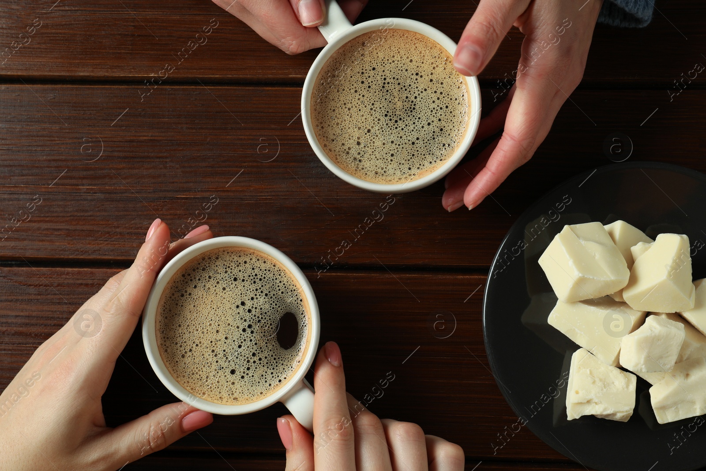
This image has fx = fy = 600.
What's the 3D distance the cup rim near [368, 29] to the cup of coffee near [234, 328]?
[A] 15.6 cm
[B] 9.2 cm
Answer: A
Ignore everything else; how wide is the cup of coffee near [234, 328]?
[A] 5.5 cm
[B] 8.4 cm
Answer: B
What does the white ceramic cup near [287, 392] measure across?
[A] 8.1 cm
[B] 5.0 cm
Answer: A
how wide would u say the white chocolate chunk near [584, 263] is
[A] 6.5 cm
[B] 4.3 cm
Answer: B
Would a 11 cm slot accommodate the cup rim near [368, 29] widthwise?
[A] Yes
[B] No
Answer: A
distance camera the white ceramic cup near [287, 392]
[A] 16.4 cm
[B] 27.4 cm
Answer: B
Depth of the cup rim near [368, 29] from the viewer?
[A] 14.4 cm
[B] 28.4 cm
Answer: B
